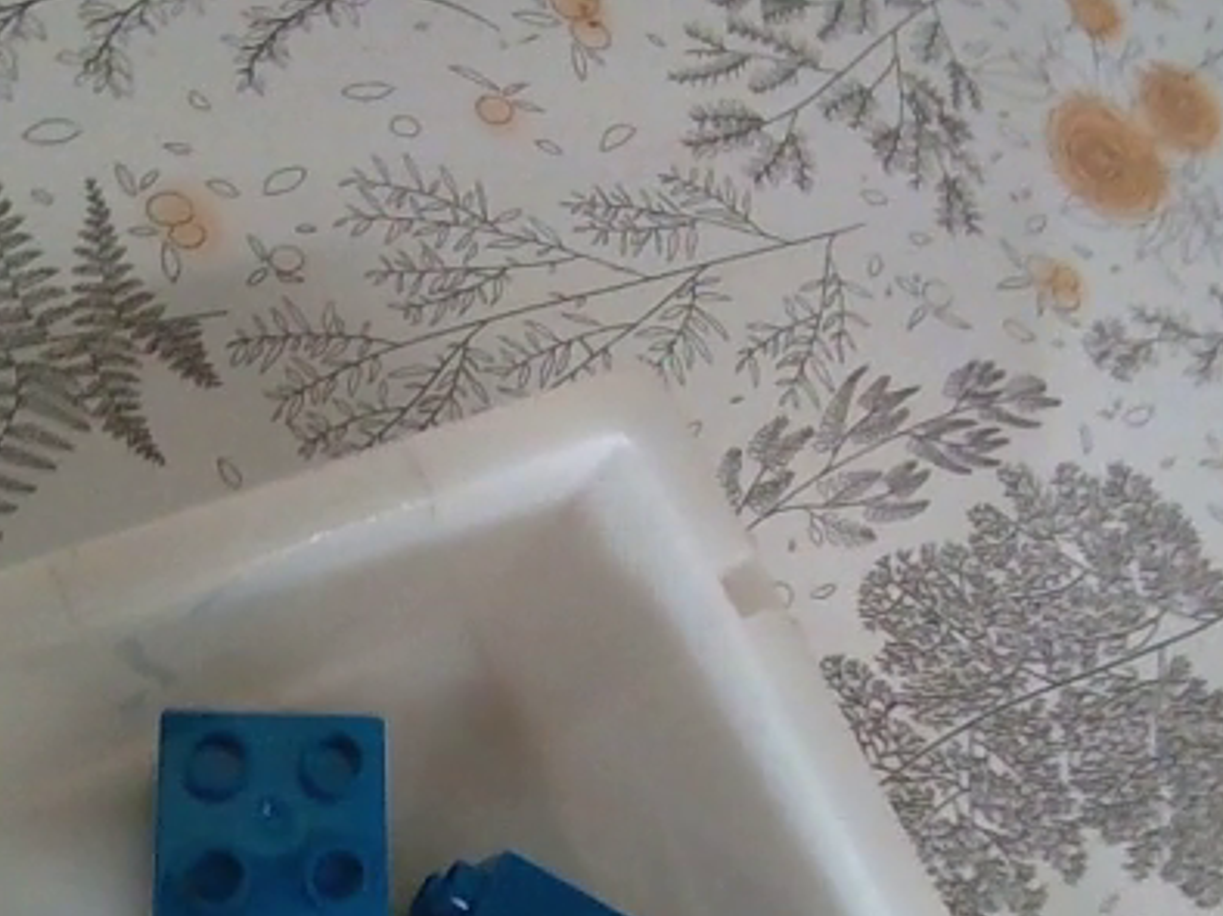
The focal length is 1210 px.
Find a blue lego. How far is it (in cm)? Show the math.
Position in the image: (271, 799)
Edges: (158, 826), (384, 832)
Size in pixels = sqrt((384 - 158)**2 + (832 - 826)**2) = 226 px
True size ~ 3.1 cm
Distance = focal length * true size / size in pixels = 1210 * 3.1 / 226 = 16.6 cm
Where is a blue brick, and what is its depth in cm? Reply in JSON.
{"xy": [485, 911], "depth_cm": 18.0}
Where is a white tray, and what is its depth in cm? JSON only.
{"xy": [529, 582], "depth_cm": 19.0}
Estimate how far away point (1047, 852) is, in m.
0.257
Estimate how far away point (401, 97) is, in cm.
26.5
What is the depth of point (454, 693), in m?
0.215
